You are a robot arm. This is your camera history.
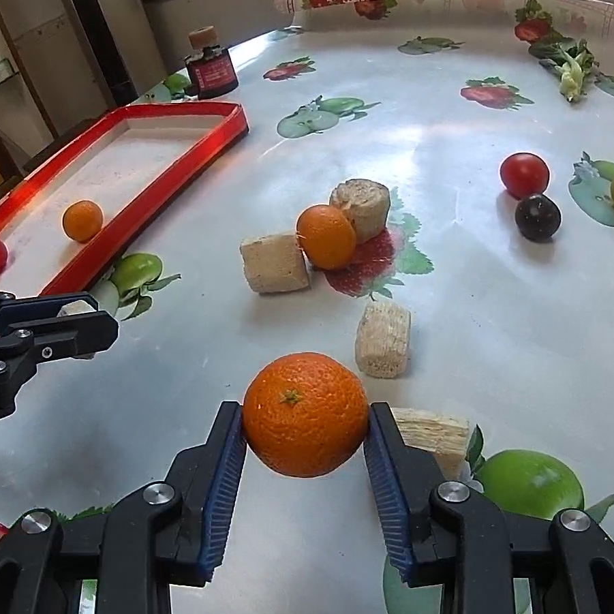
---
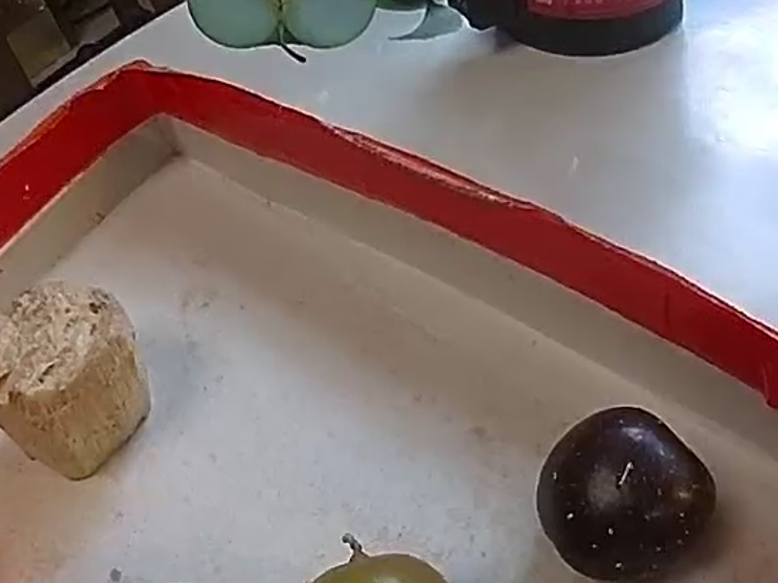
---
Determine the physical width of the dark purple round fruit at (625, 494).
2.6 centimeters.
